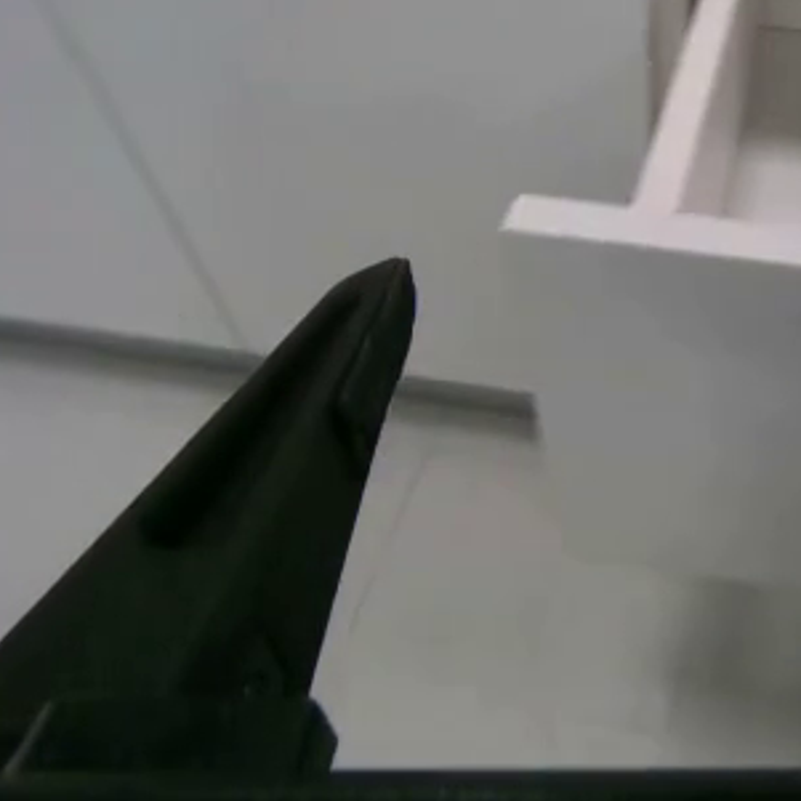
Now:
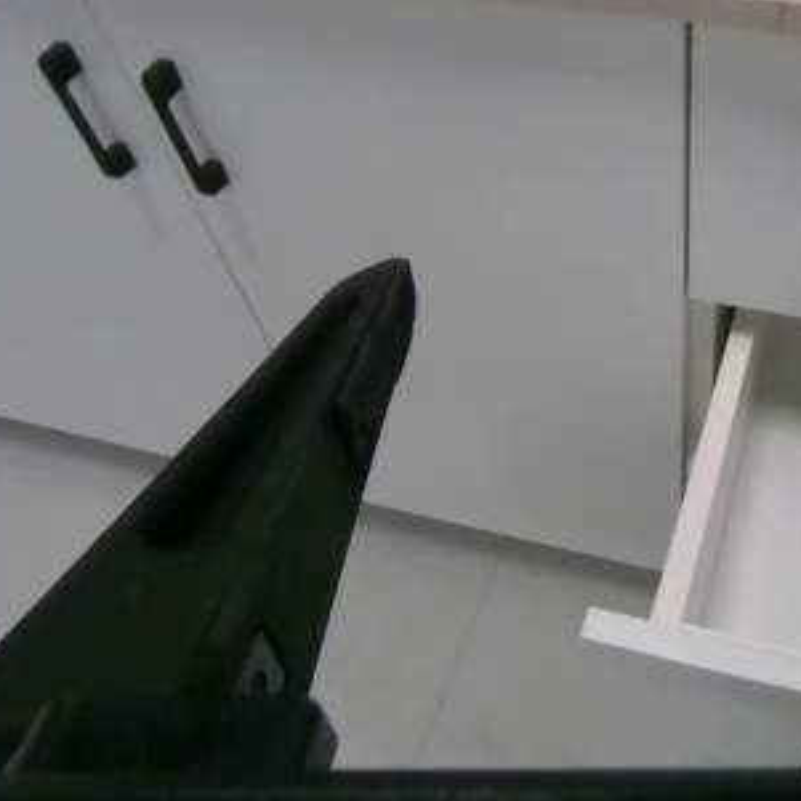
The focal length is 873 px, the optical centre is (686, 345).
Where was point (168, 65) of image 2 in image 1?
out of view
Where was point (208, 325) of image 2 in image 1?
[23, 80]
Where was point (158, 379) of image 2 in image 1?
out of view
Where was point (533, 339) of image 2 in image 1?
[442, 18]
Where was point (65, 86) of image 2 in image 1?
out of view
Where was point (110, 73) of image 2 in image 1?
out of view
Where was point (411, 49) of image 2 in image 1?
out of view
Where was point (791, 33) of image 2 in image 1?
out of view
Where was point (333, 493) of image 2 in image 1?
on the gripper
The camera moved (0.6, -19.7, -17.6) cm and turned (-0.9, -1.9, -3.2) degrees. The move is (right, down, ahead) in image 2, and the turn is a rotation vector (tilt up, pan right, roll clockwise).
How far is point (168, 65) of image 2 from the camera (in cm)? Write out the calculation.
Match in image 1: out of view, so can't triangulate
Depth by eye ≈ 54.8 cm
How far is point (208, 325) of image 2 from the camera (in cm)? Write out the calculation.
Match in image 1: (23, 80)
Lens distortion: too large to triangulate
Depth by eye ≈ 77.3 cm
